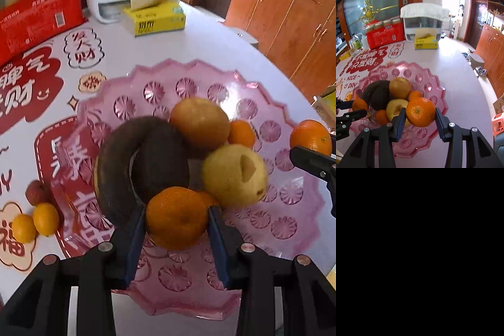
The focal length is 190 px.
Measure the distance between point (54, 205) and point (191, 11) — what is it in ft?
2.15

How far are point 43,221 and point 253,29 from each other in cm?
213.2

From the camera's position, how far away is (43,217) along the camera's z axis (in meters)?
0.17

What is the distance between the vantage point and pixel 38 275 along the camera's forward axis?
56mm

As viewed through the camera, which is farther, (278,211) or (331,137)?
(278,211)

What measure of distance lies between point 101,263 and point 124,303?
0.14 m

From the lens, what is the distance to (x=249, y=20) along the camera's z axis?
1363 mm

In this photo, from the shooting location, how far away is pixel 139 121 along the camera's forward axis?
0.19 m

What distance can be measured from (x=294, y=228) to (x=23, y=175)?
0.33 metres

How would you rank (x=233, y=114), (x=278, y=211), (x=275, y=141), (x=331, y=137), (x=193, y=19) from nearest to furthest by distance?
(x=331, y=137) < (x=278, y=211) < (x=275, y=141) < (x=233, y=114) < (x=193, y=19)

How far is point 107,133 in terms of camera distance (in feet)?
0.64

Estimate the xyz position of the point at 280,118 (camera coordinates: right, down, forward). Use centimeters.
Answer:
(14.5, -6.3, 20.9)

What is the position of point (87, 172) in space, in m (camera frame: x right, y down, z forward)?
(-0.075, 0.004, 0.166)

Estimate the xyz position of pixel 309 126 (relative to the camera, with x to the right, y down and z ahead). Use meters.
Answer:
(0.122, -0.036, 0.129)

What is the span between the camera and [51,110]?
0.824 feet

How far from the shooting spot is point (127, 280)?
0.07 m

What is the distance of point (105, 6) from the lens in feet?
1.08

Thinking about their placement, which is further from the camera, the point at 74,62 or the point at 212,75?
the point at 74,62

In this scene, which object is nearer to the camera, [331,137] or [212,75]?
[331,137]

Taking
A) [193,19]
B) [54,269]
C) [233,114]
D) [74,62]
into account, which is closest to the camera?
[54,269]

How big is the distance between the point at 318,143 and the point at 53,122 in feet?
1.07

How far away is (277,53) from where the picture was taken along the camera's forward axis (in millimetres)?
1335

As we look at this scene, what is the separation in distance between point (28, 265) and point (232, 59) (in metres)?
0.51
